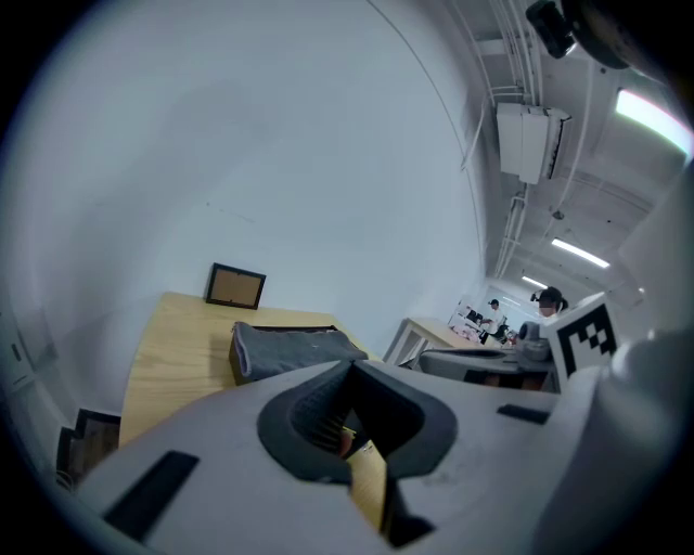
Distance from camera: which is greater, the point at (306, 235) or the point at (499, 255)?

the point at (499, 255)

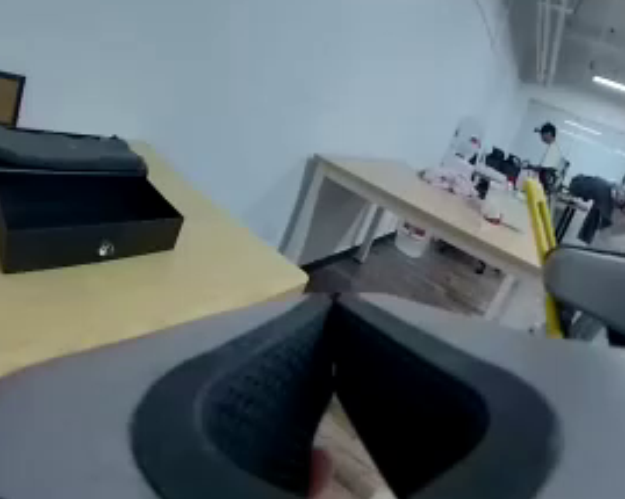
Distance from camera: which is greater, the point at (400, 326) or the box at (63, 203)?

the box at (63, 203)

